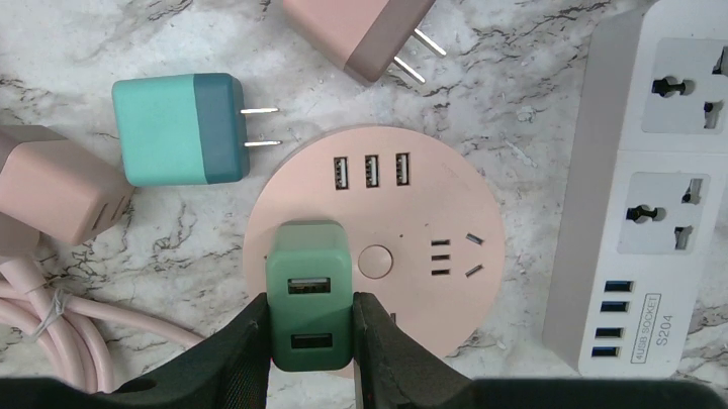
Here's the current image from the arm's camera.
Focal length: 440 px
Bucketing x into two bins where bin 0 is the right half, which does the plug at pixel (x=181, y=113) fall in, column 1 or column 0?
column 1
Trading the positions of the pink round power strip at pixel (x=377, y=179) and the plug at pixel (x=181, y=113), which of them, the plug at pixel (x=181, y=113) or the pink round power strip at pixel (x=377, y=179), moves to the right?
the plug
